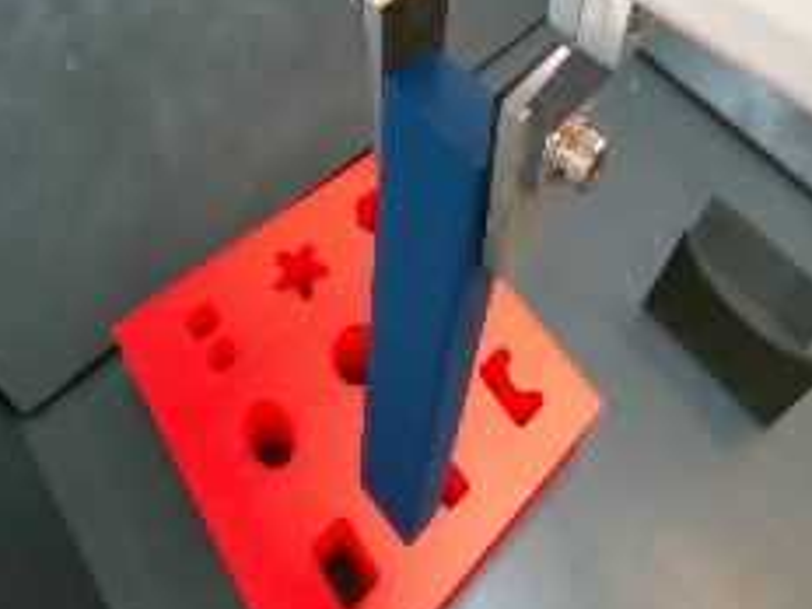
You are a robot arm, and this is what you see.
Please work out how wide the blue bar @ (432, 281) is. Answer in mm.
35 millimetres.
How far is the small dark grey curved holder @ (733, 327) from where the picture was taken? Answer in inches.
16.3 inches.
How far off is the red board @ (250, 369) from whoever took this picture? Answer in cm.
34.9 centimetres.
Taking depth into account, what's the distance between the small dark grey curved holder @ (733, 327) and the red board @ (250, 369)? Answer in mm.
352 millimetres.
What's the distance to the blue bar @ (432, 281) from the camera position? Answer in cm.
15.1 centimetres.
